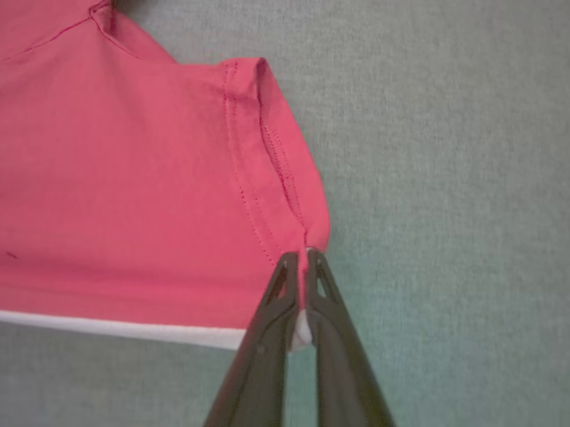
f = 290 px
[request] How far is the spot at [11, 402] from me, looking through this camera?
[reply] 153 mm
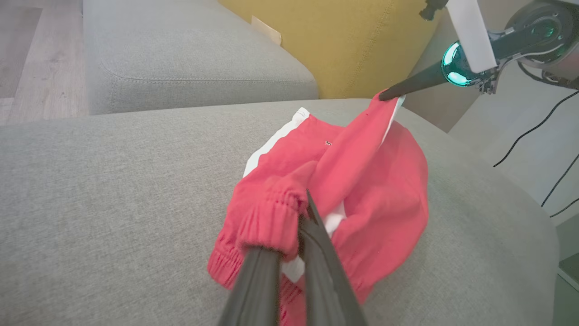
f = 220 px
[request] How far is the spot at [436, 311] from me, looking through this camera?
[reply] 181 mm
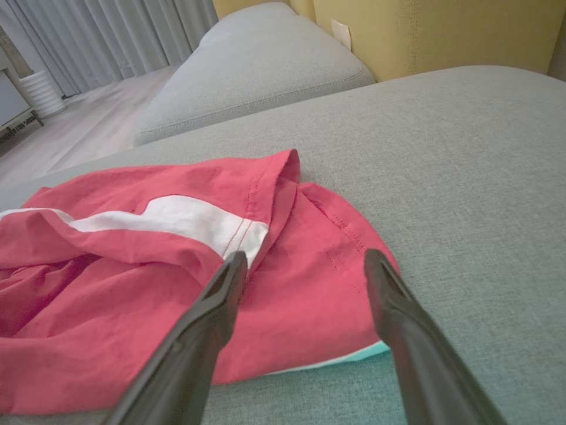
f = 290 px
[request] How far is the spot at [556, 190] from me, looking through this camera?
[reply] 182 mm
